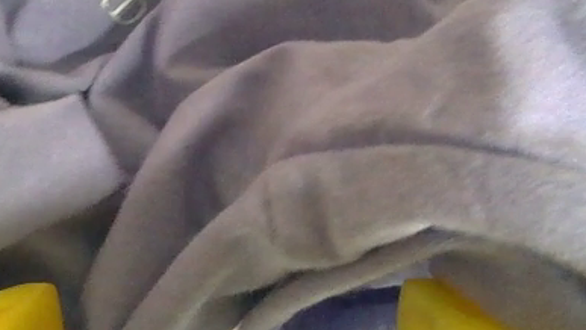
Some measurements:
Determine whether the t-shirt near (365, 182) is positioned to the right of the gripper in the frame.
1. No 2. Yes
2. Yes
